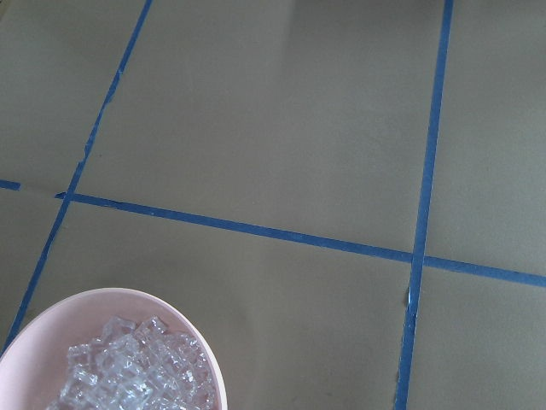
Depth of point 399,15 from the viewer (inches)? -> 19.2 inches
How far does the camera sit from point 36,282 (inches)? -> 17.5 inches
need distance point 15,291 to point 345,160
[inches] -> 15.7 inches
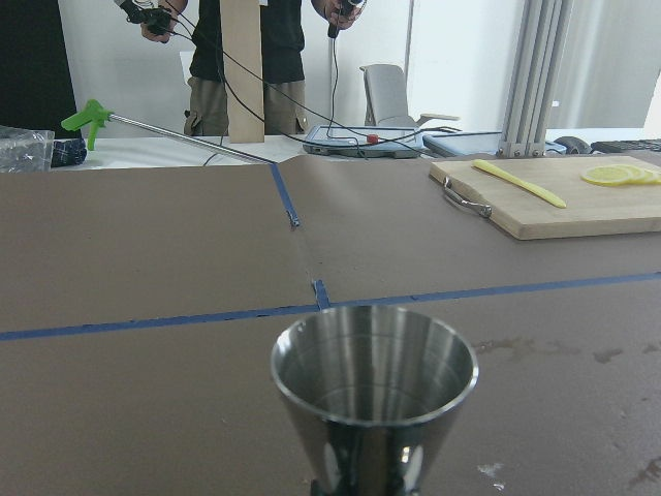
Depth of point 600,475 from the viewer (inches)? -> 9.0 inches
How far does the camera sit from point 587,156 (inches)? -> 30.1 inches
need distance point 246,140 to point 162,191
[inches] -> 28.1 inches
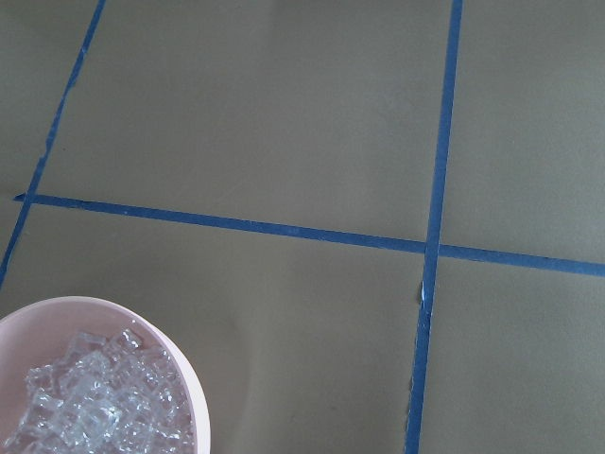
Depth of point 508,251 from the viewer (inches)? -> 14.1 inches
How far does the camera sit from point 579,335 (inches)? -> 13.1 inches
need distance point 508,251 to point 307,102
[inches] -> 9.0 inches
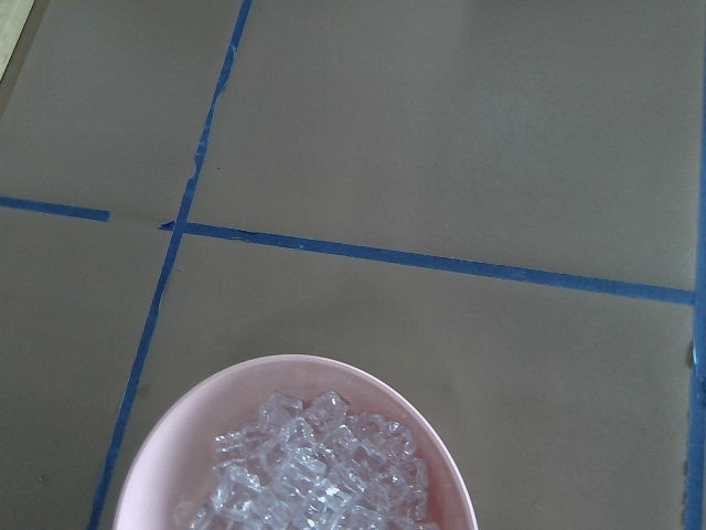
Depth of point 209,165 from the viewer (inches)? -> 17.8 inches
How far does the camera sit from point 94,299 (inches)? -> 17.3 inches
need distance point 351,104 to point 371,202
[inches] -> 3.7 inches
